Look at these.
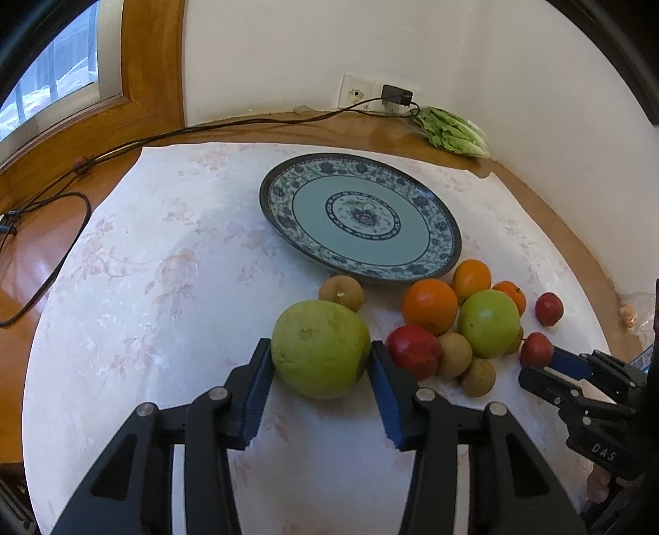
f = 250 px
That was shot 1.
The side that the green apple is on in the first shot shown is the right.
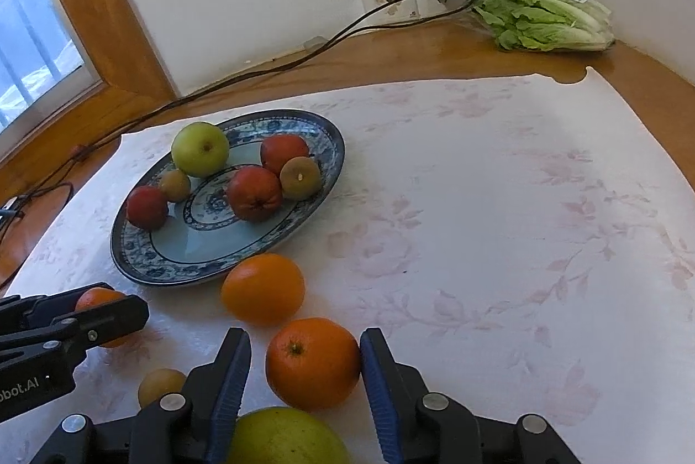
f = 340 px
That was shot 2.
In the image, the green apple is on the left.
